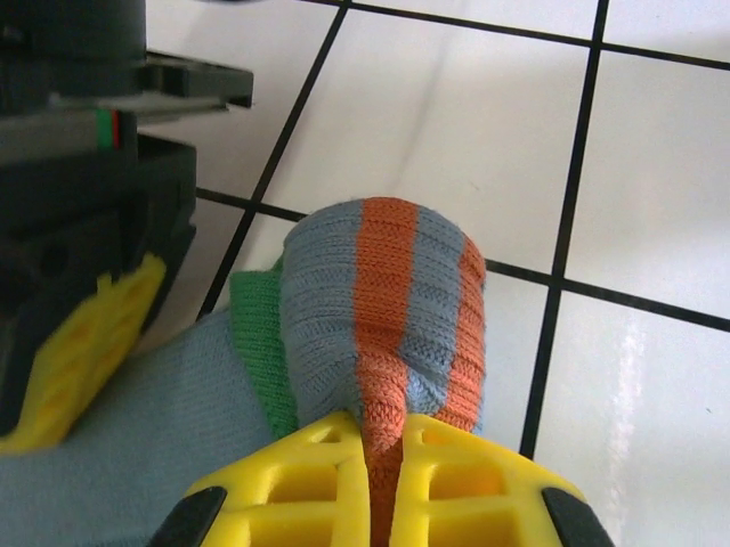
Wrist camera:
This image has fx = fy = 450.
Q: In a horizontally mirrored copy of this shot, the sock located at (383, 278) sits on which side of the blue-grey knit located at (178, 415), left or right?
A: left
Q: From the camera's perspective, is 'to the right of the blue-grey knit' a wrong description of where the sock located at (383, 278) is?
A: no
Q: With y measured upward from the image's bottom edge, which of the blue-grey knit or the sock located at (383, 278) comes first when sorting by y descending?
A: the sock
